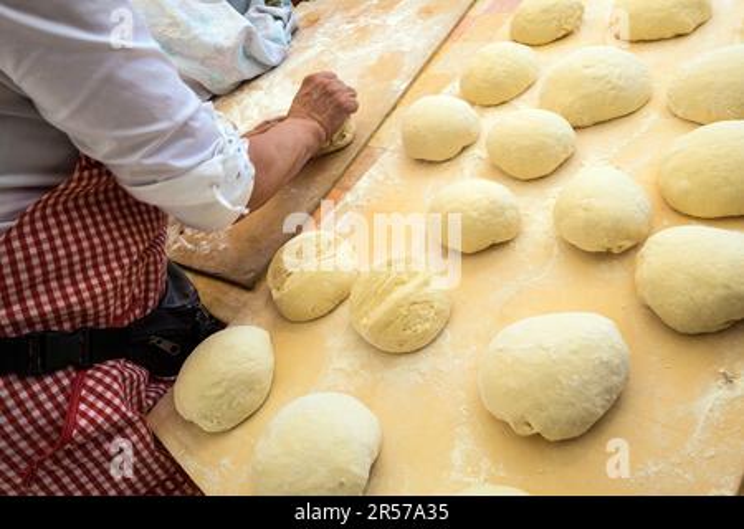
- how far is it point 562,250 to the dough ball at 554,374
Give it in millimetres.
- 209 millimetres
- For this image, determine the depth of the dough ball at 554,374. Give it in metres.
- 0.899 metres
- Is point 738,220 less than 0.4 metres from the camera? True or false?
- false
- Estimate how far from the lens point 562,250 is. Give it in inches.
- 41.5 inches
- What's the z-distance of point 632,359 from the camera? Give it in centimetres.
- 93.7 centimetres
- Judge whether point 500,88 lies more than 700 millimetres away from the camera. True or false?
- true
